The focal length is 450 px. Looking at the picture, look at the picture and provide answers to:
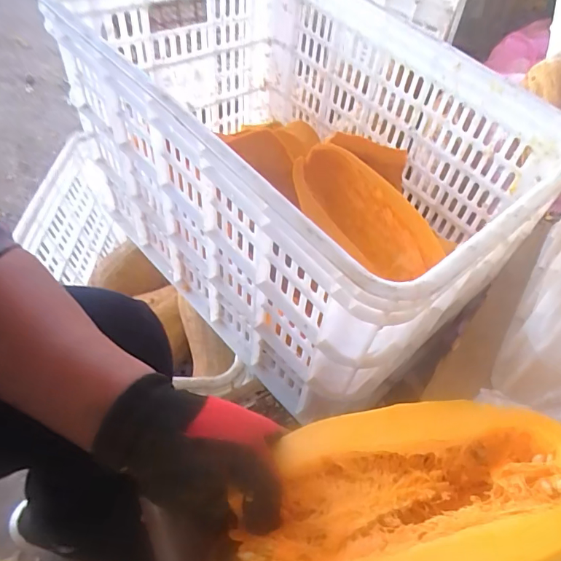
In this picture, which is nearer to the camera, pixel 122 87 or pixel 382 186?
pixel 122 87

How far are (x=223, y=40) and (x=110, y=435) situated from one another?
603mm

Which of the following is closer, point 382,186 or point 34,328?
point 34,328

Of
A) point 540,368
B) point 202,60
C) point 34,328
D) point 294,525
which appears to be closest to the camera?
point 294,525

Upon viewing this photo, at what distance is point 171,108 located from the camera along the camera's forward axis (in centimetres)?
38.8

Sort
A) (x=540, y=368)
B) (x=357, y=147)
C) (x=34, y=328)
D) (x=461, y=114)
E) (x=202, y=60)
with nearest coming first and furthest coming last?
(x=34, y=328), (x=540, y=368), (x=461, y=114), (x=357, y=147), (x=202, y=60)

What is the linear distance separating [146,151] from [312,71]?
1.118 feet

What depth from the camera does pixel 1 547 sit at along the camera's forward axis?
719 mm

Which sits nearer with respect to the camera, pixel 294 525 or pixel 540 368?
pixel 294 525

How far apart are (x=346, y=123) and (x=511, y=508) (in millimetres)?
601

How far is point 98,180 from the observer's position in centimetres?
94.5

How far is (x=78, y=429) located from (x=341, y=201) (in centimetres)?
40.5

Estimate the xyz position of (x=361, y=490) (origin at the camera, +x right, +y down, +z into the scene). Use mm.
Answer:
(55, 141, 287)

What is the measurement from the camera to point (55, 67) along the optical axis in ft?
5.375

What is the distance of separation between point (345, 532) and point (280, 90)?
70.5 cm

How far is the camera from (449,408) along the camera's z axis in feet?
0.984

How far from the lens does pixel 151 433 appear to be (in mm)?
288

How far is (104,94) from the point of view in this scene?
504mm

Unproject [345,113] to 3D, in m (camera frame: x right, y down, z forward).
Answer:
(0.104, -0.258, 0.698)

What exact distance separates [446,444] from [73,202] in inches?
32.56

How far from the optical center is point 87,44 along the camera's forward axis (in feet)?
1.494

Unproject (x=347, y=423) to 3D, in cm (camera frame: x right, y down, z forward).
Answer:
(4.9, 10.4, 31.3)

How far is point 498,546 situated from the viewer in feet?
0.743
